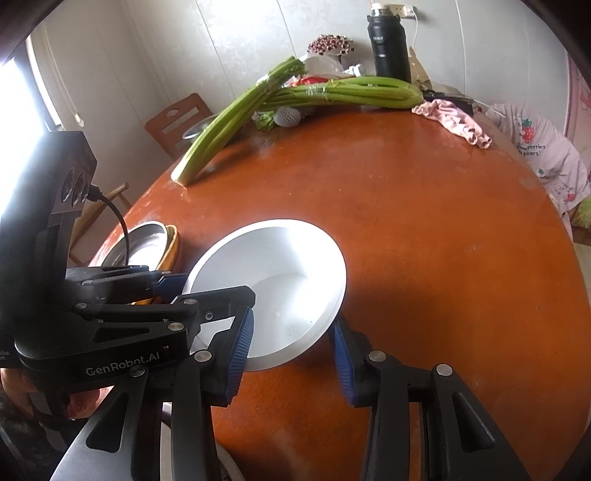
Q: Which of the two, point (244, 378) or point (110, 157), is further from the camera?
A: Point (110, 157).
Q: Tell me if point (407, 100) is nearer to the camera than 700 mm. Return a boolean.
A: True
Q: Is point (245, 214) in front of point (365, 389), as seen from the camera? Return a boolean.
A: False
